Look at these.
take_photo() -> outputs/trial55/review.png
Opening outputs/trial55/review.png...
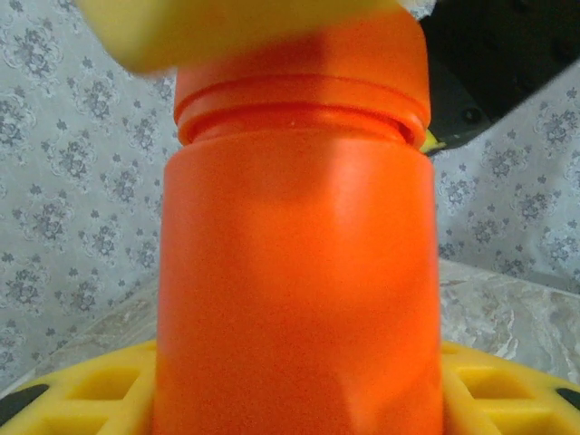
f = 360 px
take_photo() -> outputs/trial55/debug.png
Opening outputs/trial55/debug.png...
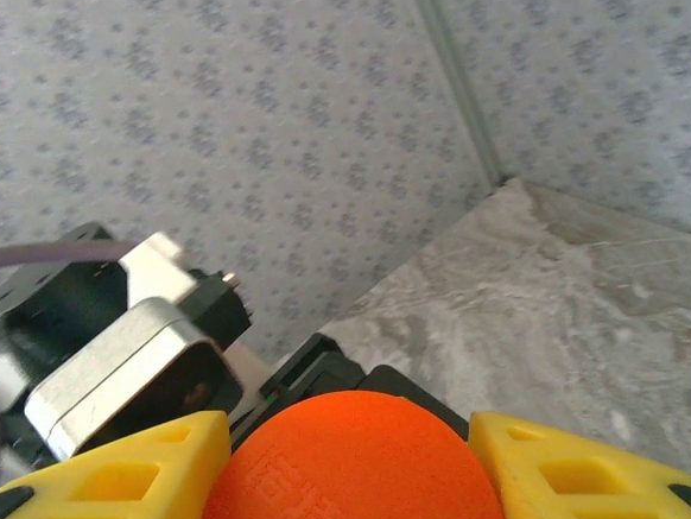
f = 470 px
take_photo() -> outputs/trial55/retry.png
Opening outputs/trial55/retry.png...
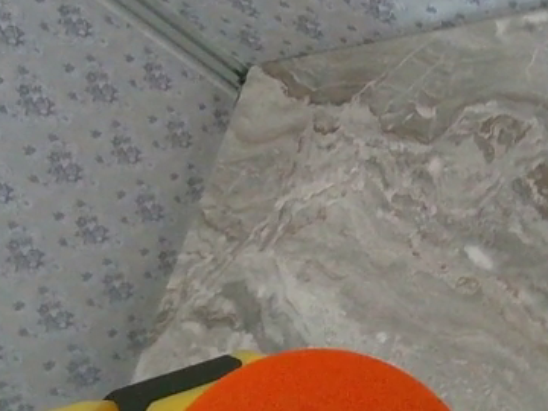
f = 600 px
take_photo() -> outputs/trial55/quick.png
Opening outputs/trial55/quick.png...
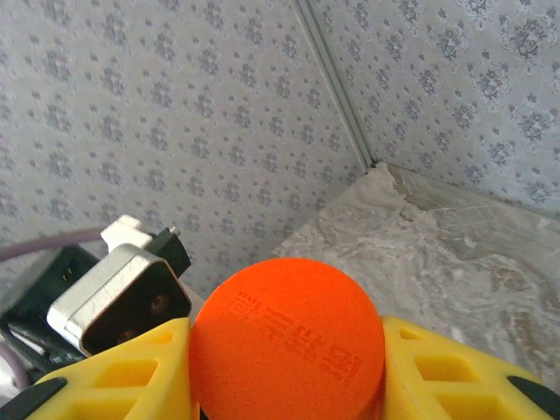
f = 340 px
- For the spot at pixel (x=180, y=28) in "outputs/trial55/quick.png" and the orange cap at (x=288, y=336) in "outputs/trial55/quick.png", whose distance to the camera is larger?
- The spot at pixel (x=180, y=28) in "outputs/trial55/quick.png", by depth.
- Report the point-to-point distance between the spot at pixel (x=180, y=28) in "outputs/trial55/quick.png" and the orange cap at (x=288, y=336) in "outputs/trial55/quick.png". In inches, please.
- Best guess: 27.7 in.
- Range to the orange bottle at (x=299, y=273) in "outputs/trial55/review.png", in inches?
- It's roughly 1.9 in from the lens.
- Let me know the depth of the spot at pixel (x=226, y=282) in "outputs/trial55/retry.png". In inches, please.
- Estimated at 28.4 in.
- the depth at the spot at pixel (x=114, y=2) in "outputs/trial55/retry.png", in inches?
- Around 31.9 in.
